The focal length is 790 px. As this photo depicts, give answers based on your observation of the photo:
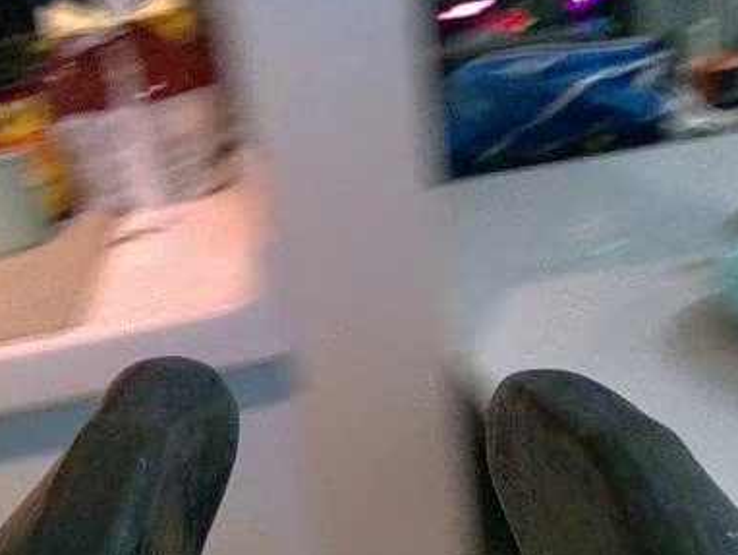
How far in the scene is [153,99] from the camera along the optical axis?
0.700 meters

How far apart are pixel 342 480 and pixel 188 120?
0.399 m

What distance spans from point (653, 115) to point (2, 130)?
2.550ft

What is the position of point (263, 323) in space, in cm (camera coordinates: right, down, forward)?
(-5.5, 2.4, 40.8)

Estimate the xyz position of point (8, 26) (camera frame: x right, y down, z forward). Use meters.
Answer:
(-0.405, -0.283, 0.865)

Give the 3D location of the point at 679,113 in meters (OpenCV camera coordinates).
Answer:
(0.392, -0.208, 1.053)

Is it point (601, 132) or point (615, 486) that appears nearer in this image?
point (615, 486)

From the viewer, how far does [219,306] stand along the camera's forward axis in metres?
0.408

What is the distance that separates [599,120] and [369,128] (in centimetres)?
74.5

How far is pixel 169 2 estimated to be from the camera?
0.870 metres

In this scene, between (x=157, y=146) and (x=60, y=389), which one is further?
(x=157, y=146)

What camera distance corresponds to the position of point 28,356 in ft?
1.288

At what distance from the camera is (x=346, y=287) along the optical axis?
15.93 inches

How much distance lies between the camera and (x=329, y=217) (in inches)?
15.41

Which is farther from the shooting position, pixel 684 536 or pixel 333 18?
pixel 333 18

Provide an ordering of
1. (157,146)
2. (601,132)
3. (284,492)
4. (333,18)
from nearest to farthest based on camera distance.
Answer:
(333,18), (284,492), (157,146), (601,132)

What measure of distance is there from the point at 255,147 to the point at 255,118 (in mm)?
14

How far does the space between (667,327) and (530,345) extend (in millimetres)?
85

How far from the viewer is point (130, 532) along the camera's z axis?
0.062m

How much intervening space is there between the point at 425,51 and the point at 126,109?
0.406 metres

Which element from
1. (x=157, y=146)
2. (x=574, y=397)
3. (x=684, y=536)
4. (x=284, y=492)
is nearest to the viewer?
(x=684, y=536)

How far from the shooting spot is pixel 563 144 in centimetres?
106.4

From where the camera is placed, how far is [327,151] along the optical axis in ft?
1.249
